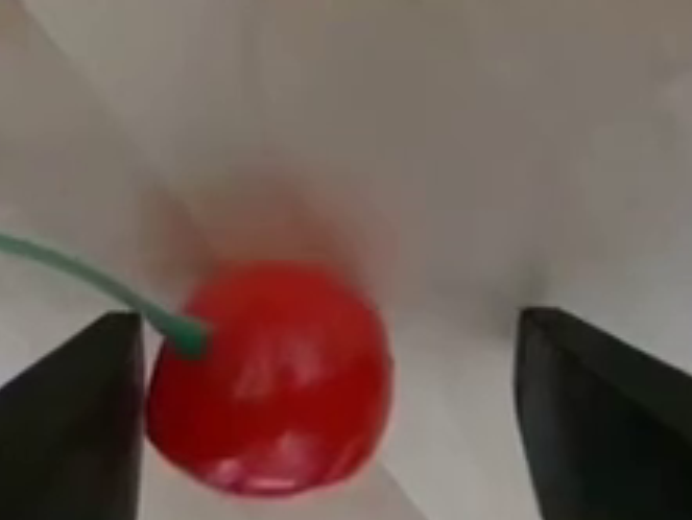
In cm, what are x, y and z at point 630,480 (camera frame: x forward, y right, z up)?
(8.5, 2.2, -1.7)

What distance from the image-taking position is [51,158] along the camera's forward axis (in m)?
0.112

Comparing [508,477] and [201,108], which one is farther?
[508,477]

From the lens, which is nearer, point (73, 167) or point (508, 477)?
point (73, 167)

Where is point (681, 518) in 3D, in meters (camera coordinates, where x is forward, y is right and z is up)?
(0.079, 0.024, -0.019)

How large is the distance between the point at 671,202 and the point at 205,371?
2.18 inches

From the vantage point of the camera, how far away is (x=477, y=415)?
0.456ft

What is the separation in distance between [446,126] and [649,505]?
0.047 metres

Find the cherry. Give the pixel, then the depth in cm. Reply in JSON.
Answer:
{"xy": [267, 380], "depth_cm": 10.7}

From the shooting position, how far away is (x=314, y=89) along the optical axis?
10.9 centimetres

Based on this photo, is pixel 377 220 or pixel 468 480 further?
pixel 468 480

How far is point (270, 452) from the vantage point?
0.108 meters

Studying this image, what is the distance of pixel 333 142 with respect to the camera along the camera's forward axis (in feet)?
0.371

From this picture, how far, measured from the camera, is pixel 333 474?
113 millimetres

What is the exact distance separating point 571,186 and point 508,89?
0.015 meters

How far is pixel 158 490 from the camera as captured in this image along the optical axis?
5.91 inches

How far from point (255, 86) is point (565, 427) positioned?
0.152 feet

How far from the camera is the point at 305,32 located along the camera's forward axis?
10.6cm
